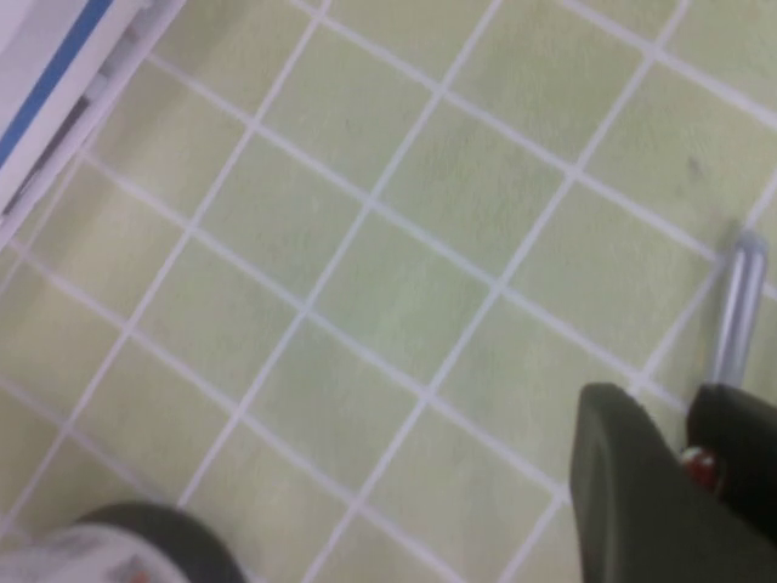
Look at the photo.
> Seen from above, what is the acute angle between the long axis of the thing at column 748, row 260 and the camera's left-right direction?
79°
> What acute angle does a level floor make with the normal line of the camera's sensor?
78°
